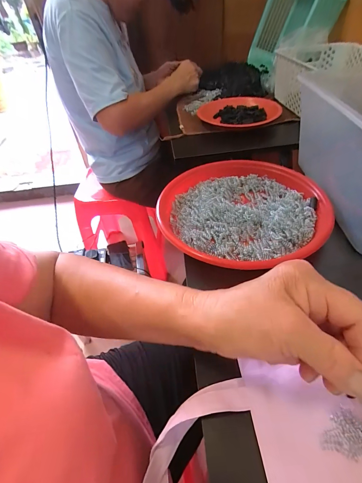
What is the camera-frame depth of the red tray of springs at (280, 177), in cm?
38.7
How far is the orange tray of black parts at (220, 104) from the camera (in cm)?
65.2
